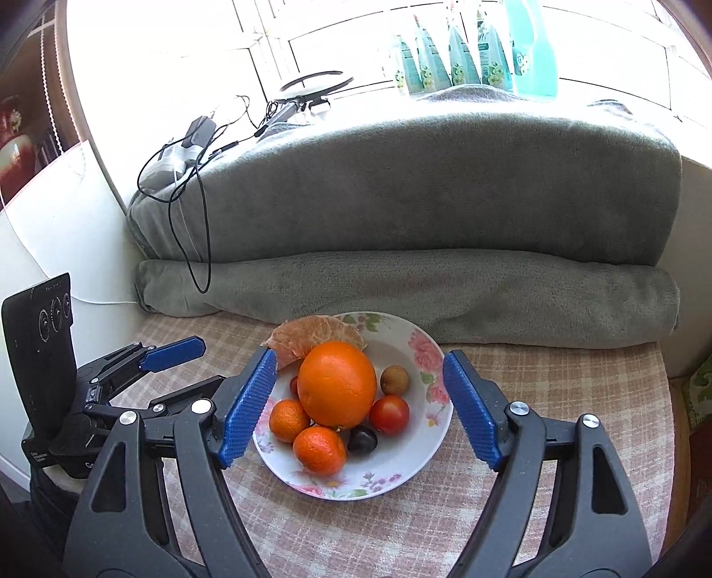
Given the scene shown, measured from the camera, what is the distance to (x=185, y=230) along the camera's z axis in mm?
357

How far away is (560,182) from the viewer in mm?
165

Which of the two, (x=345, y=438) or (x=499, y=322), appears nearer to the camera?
(x=345, y=438)

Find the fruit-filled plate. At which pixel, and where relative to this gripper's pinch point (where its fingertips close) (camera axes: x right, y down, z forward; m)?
(418,463), offset (0.041, 0.090, 0.026)

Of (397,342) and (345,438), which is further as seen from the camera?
(397,342)

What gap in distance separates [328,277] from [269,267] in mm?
80

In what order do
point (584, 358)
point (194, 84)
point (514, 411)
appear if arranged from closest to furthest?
1. point (514, 411)
2. point (584, 358)
3. point (194, 84)

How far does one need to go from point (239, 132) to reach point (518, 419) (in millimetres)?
632

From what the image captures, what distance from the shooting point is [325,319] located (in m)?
0.25

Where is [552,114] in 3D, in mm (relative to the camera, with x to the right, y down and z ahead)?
(152, -129, 142)

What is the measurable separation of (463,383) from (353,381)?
117 millimetres

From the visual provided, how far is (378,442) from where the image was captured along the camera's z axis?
19.6 cm

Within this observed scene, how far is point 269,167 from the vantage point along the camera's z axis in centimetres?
25.0

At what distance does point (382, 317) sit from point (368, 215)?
0.322ft

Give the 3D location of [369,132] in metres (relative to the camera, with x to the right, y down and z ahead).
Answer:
(0.010, -0.121, 0.202)

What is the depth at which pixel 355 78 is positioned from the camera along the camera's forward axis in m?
0.61

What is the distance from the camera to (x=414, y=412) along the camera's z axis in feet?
0.66

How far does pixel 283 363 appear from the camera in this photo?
24.5 cm
